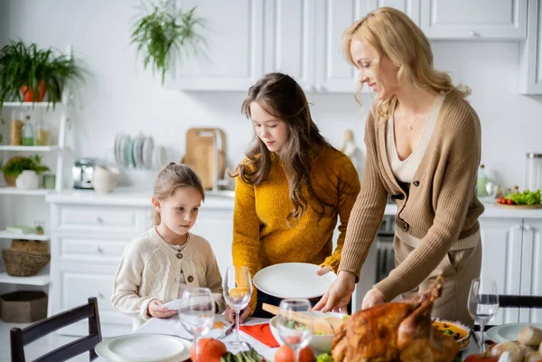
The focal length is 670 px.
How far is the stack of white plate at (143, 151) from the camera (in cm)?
413.3
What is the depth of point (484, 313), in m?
1.54
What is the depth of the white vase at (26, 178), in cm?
411.3
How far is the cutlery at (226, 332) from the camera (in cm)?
176.5
